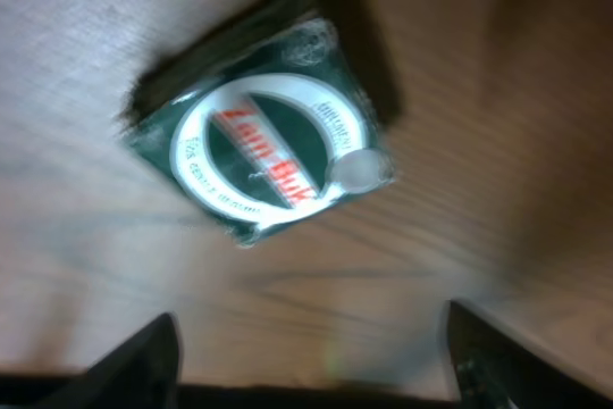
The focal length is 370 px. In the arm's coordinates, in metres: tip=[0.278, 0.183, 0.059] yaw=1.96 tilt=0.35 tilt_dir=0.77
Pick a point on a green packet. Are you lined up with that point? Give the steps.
Green packet: at (255, 131)
Going straight down, the gripper lands at: (285, 219)
Error right in the image ≈ -0.007 m
Error up in the image ≈ 0.036 m
Image right, in the arm's axes = (cos(yaw), sin(yaw)) = (cos(1.96), sin(1.96)) = (-0.379, 0.925)
Image up, in the arm's axes = (-sin(yaw), cos(yaw)) = (-0.925, -0.379)
Move = error right * image right + error up * image up = -0.007 * (-0.379, 0.925) + 0.036 * (-0.925, -0.379) = (-0.031, -0.020) m
Goal = tip + move = (0.278, 0.183) + (-0.031, -0.020) = (0.247, 0.163) m
Length of the move = sqrt((-0.031)^2 + (-0.020)^2) = 0.037 m
Lined up (within 0.02 m)? 0.037 >= 0.02, so no
